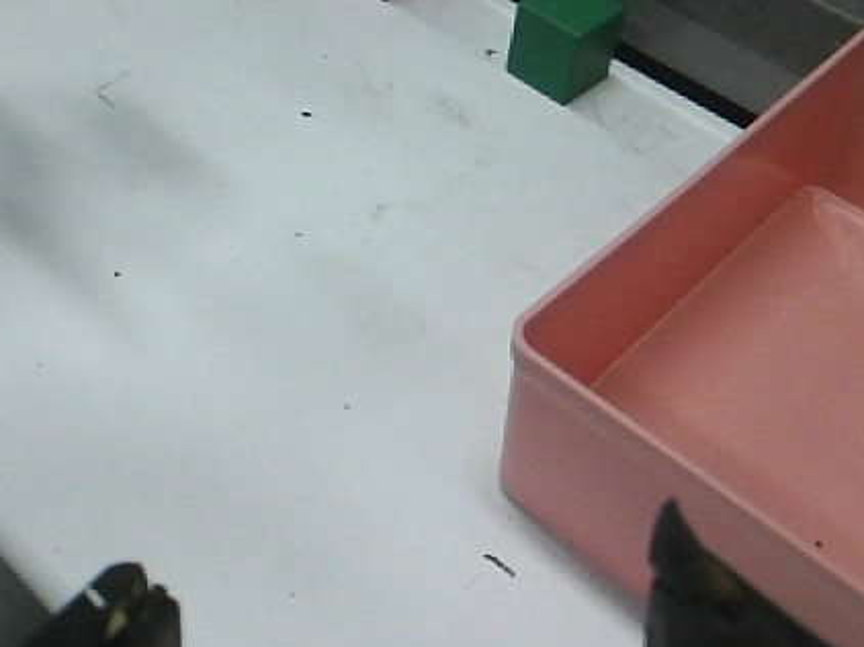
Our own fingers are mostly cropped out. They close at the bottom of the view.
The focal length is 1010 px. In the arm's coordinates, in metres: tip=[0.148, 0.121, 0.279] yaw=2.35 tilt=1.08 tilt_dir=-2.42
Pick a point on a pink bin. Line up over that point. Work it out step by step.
Pink bin: pixel (805, 355)
Where the gripper would land: below the picture
Error right in the picture: about 0.230 m
Error up in the picture: about 0.281 m
Picture right, in the arm's axes = (cos(yaw), sin(yaw)) = (cos(2.35), sin(2.35)) = (-0.703, 0.711)
Picture up, in the arm's axes = (-sin(yaw), cos(yaw)) = (-0.711, -0.703)
Move = error right * picture right + error up * picture up = 0.230 * (-0.703, 0.711) + 0.281 * (-0.711, -0.703) = (-0.361, -0.034) m
Goal = tip + move = (0.148, 0.121) + (-0.361, -0.034) = (-0.213, 0.087) m
Distance to move = sqrt((-0.361)^2 + (-0.034)^2) = 0.363 m
Lined up already (within 0.02 m)? 0.363 >= 0.02, so no
